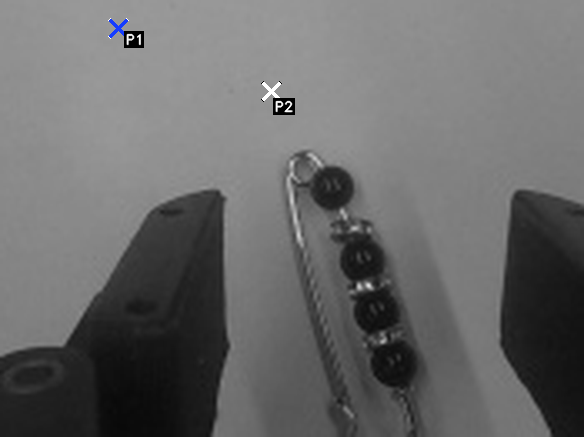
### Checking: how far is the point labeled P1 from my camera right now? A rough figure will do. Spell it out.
one hundred thirty-eight millimetres

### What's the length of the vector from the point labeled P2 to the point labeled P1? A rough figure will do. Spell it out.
thirty-two millimetres

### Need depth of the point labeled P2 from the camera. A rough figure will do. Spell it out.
one hundred thirty-five millimetres

